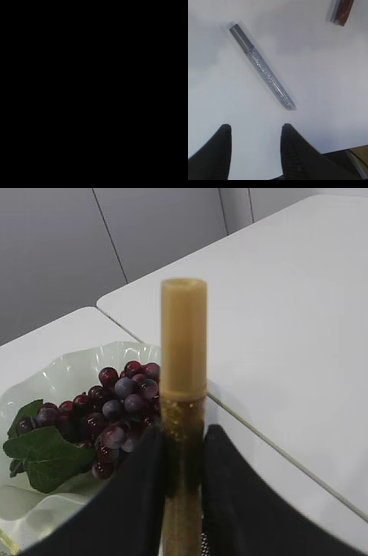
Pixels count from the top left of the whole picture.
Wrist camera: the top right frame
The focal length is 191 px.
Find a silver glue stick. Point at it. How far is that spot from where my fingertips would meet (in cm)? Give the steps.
Where the fingertips would meet: at (256, 137), depth ~ 12.0 cm
Silver glue stick: at (262, 72), depth ~ 23.2 cm
Ahead = object depth - fingertip depth = 23.2 - 12.0 = 11.2 cm
Right of the fingertips ~ 1.0 cm
Down from the fingertips ~ -4.9 cm
Total distance = sqrt(ahead**2 + right**2 + down**2) = sqrt(11.2**2 + 1.0**2 + (-4.9)**2) = 12.3 cm
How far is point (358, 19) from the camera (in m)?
0.246
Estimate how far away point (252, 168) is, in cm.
27.5
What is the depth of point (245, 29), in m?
0.225
